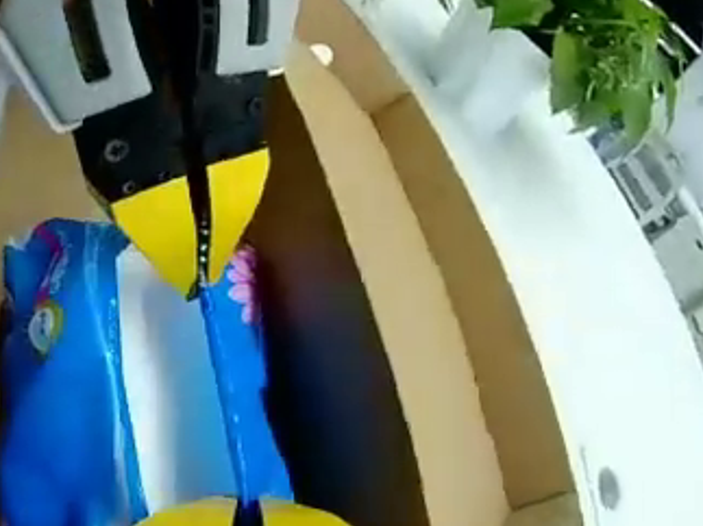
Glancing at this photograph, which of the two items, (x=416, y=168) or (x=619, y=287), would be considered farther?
(x=619, y=287)

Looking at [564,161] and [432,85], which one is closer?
[432,85]

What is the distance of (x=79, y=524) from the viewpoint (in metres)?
0.089

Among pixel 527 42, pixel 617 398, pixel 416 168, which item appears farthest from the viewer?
pixel 527 42

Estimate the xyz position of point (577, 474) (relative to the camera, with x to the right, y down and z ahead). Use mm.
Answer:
(180, 152, 292)

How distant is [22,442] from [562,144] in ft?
2.842

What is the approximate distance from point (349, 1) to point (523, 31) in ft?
0.791

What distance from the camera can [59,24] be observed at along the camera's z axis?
0.218 feet

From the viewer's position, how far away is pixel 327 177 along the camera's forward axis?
0.154m

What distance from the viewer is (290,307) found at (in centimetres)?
15.8

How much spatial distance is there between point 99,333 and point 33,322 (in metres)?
0.023

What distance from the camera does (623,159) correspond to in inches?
108.24

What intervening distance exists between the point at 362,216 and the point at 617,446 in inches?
13.70

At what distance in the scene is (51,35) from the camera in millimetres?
67

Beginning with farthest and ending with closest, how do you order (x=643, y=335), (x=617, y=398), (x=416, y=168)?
(x=643, y=335)
(x=617, y=398)
(x=416, y=168)

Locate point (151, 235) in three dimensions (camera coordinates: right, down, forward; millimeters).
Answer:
(-50, -7, 108)

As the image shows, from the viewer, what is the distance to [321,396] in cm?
14.1

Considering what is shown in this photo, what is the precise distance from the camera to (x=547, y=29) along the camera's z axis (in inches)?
15.43

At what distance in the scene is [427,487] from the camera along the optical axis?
0.108 meters

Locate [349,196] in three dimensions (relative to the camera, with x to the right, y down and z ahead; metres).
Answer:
(0.000, -0.024, 0.169)

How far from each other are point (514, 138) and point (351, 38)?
0.389 m

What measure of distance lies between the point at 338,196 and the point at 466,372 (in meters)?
0.147
